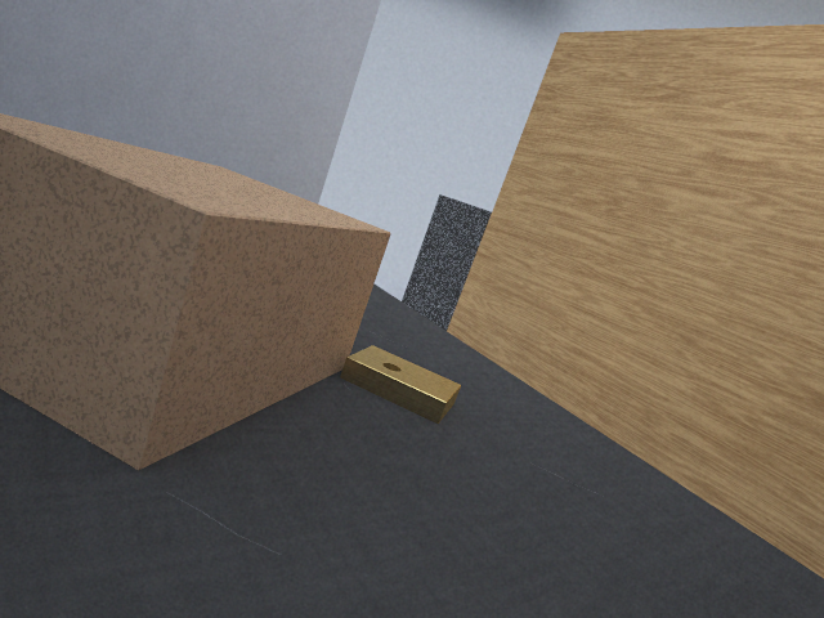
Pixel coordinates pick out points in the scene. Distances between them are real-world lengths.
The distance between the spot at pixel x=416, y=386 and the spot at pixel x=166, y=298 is 17.1 centimetres.
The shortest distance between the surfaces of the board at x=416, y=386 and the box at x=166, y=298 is 0.4 centimetres.
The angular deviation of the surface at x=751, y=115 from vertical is 0°.
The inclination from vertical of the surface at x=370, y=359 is 89°.
